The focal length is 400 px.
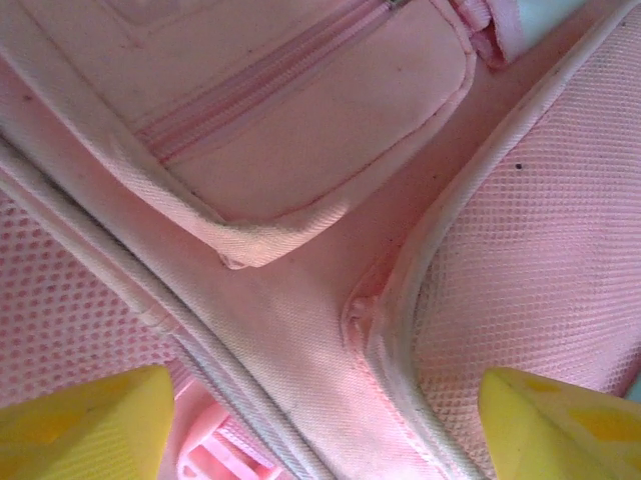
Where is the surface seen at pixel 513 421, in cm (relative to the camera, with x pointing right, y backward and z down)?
(3.9, -8.0, 3.6)

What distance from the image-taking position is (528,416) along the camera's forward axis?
0.074 metres

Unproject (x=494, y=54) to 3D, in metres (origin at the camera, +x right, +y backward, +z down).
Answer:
(0.063, -0.142, -0.068)

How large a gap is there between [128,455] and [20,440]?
0.060 ft

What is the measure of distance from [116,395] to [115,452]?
0.033 ft

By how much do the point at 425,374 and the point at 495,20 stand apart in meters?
0.119

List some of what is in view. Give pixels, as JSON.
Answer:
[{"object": "bag", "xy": [321, 200]}]

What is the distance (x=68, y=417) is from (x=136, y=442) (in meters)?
0.014

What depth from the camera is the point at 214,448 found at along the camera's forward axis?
0.421 feet

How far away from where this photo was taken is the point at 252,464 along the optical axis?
0.130 metres

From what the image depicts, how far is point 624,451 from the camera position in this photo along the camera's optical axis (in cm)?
5.9

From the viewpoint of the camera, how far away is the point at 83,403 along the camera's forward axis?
72 mm

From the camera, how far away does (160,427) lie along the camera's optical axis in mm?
88

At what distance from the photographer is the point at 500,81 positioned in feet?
0.469

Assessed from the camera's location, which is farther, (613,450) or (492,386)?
(492,386)

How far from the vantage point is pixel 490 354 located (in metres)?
0.105
